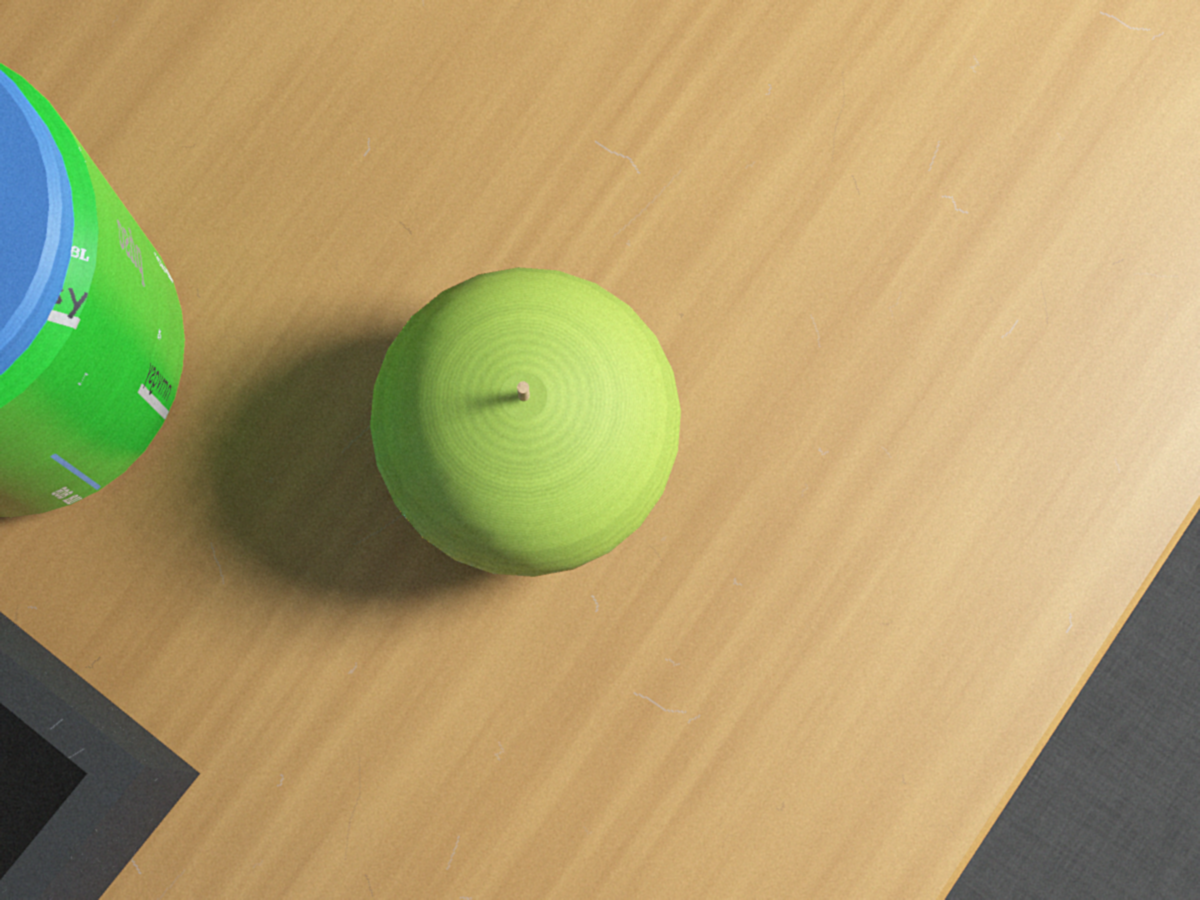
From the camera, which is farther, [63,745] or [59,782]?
[59,782]

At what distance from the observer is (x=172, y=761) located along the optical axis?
0.528 metres

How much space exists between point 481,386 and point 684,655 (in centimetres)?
9.7

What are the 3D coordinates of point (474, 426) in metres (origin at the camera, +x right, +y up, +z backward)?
(-0.027, 0.005, -0.500)

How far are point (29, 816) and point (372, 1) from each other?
219mm

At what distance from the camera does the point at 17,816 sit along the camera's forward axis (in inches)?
21.46

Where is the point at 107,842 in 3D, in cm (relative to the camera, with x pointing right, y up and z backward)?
(-10.8, -8.6, -50.0)

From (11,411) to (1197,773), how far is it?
3.303 ft

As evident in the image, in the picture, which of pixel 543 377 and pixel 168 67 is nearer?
pixel 543 377

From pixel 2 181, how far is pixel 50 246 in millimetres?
16

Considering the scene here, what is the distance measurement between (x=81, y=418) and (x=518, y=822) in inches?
5.69

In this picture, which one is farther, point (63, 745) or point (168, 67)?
point (168, 67)

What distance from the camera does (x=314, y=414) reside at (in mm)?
565

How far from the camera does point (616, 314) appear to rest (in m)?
0.516

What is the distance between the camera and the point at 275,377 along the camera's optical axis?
1.858ft

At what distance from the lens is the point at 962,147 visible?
579 mm

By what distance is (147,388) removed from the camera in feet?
1.736

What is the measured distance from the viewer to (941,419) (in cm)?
56.7

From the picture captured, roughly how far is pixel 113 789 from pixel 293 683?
84 millimetres

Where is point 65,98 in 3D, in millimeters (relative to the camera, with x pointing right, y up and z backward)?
(-135, 89, -577)

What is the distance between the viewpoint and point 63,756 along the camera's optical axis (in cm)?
54.8
